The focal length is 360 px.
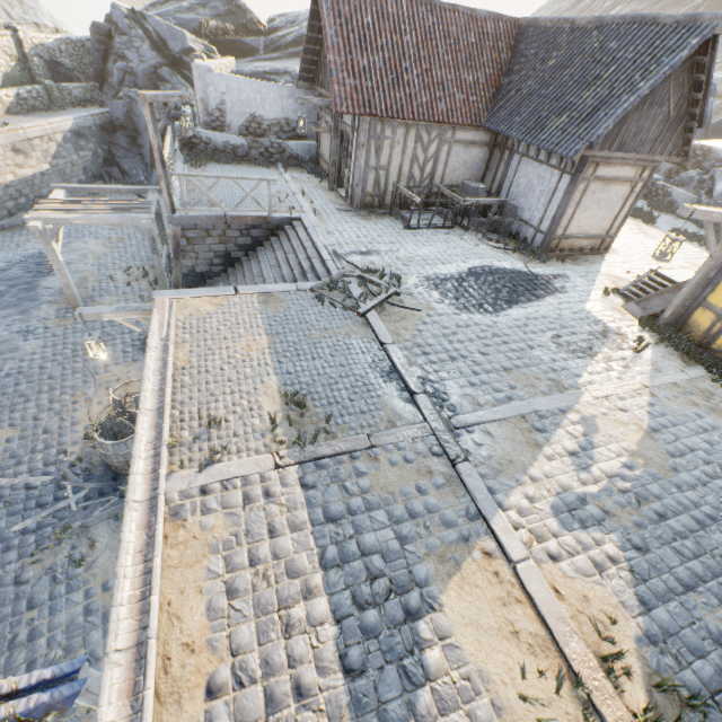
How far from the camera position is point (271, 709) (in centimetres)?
320

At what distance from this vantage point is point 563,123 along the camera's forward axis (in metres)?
10.3

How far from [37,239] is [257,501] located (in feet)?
58.6

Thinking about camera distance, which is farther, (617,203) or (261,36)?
(261,36)

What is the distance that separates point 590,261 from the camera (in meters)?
12.3

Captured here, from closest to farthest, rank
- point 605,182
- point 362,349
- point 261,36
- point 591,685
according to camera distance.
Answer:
point 591,685
point 362,349
point 605,182
point 261,36

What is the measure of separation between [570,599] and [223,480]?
174 inches

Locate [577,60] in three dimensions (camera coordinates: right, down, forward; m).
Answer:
(6.50, -9.05, 10.87)

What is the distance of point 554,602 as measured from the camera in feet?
13.4

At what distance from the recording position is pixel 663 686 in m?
3.59

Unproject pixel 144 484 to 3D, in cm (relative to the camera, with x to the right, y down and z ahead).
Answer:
(-274, 156, 457)

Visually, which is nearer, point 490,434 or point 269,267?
point 490,434

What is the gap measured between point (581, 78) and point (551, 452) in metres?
11.3

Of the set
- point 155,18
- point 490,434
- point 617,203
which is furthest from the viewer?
point 155,18

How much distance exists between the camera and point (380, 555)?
169 inches

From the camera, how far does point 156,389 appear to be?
575 centimetres

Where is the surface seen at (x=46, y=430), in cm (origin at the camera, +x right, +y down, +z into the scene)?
(-753, 166, 865)

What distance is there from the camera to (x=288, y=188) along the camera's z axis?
14.2 metres

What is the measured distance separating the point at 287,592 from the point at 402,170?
13.1 metres

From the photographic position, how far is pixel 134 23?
67.8ft

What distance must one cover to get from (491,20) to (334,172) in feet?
25.0

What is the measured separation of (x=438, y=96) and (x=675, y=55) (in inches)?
245

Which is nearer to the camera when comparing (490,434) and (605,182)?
(490,434)
